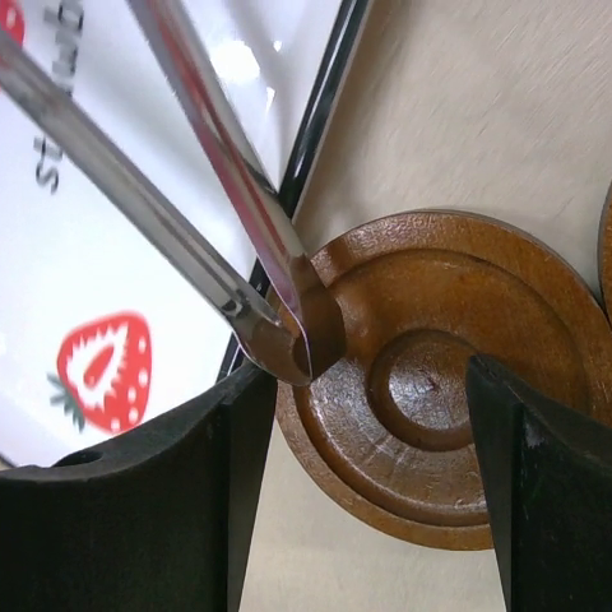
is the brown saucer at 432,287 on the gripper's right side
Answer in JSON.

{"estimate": true}

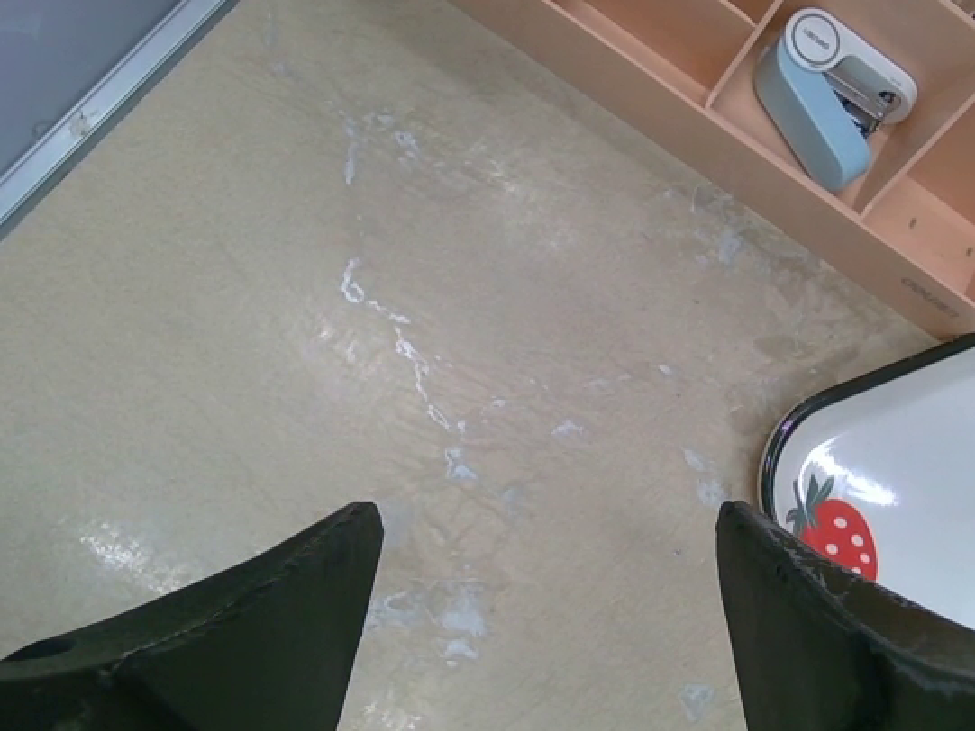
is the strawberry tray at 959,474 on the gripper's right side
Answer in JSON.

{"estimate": true}

